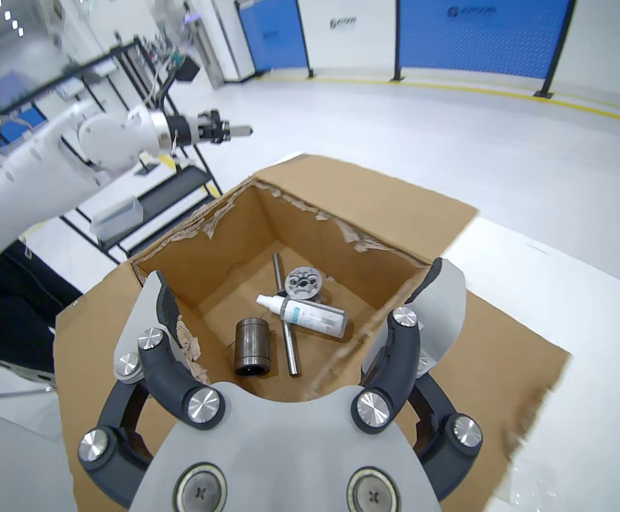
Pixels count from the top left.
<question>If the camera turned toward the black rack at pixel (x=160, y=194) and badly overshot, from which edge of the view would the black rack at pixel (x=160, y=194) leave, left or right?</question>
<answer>Right</answer>
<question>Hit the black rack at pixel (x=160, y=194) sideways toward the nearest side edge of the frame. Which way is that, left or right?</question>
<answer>Left</answer>
